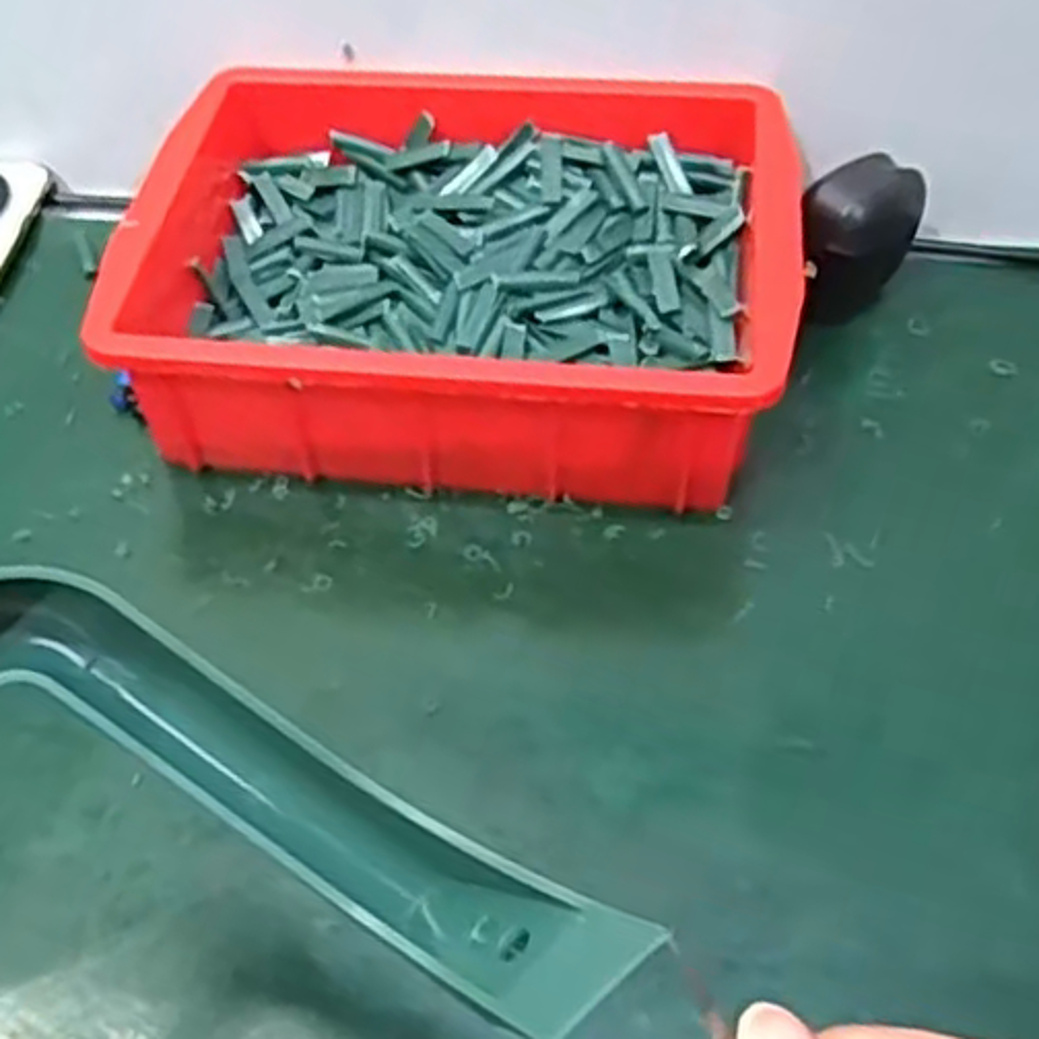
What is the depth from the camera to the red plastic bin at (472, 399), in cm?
47.2
